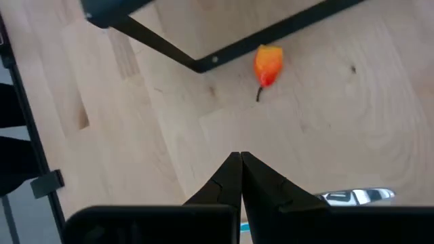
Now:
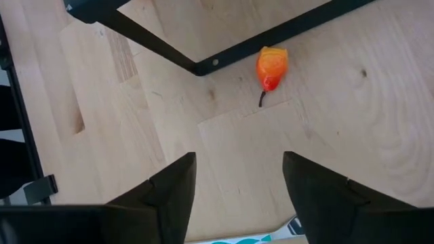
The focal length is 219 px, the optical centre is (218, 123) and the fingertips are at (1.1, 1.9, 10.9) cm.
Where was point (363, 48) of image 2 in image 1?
[352, 45]
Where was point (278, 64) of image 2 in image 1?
[274, 61]
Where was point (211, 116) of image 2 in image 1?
[212, 111]
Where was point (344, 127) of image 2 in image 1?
[335, 120]
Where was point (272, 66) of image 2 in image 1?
[269, 63]
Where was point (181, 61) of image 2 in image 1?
[182, 58]
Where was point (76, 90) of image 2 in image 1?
[79, 88]
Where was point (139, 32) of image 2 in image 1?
[144, 34]
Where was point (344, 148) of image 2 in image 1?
[336, 139]
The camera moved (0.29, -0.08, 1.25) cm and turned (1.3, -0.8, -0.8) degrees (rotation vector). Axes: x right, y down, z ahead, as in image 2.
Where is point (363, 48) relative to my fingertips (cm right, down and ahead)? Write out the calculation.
Match in image 1: (352, 45)
Lens distortion: small
Corrected for the turn = (352, 45) rotated by (-1.3, 0.8, 0.8) degrees = (356, 52)
Disparity in x = 356 - 363 = -7 px, too small to triangulate
Depth ≈ 17.5 cm
Right of the camera = (x - centre x) * depth / focal length = (363 - 218) * 17.5 / 219 = 11.6 cm
Down from the camera = (y - centre y) * depth / focal length = (48 - 123) * 17.5 / 219 = -6.0 cm
Offset = (right, down, depth) - fingertips = (11.6, -6.0, 17.5) - (1.1, 1.9, 10.9) = (10.5, -7.9, 6.6) cm
Is that point where the fingertips would close? no
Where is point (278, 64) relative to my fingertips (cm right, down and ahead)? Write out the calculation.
Match in image 1: (274, 61)
Lens distortion: small
Corrected for the turn = (274, 61) rotated by (-1.3, 0.8, 0.8) degrees = (278, 67)
Disparity in y = 67 - 64 = 3 px, too small to triangulate
Depth ≈ 17.3 cm
Right of the camera = (x - centre x) * depth / focal length = (278 - 218) * 17.3 / 219 = 4.7 cm
Down from the camera = (y - centre y) * depth / focal length = (64 - 123) * 17.3 / 219 = -4.7 cm
Offset = (right, down, depth) - fingertips = (4.7, -4.7, 17.3) - (1.1, 1.9, 10.9) = (3.6, -6.6, 6.4) cm
Is that point where the fingertips would close? no
